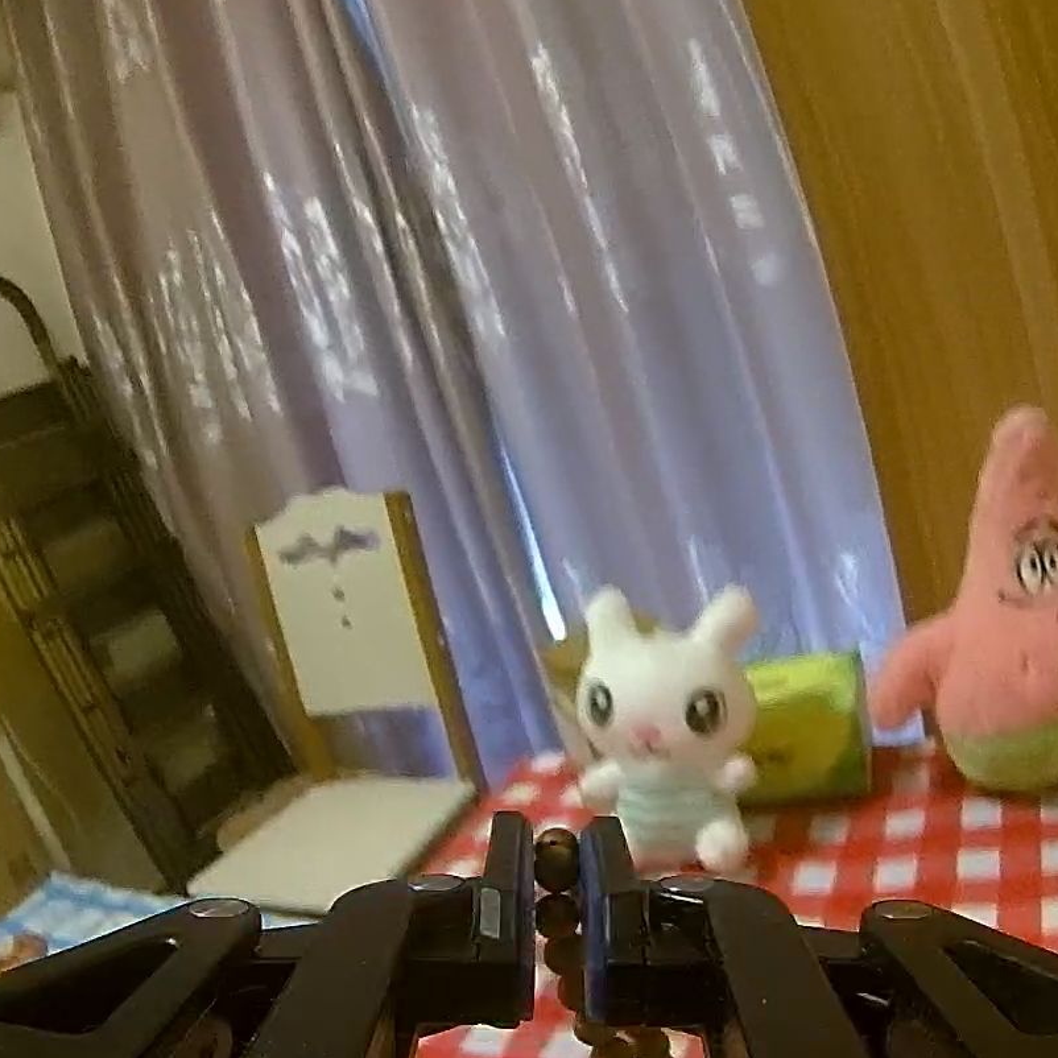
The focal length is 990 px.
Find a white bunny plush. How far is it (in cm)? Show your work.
Pixel: (669, 699)
Endpoints: (584, 729), (750, 731)
Span in the image = sqrt((750 - 584)^2 + (731 - 729)^2) = 166 px
True span: about 11.2 cm
Depth = focal length * true span / span in the image = 990 * 11.2 / 166 = 66.8 cm
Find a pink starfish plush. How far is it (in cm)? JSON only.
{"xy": [1042, 669], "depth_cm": 54.7}
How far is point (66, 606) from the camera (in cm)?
207.1
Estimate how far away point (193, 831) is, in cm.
220.3
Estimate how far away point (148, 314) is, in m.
2.085
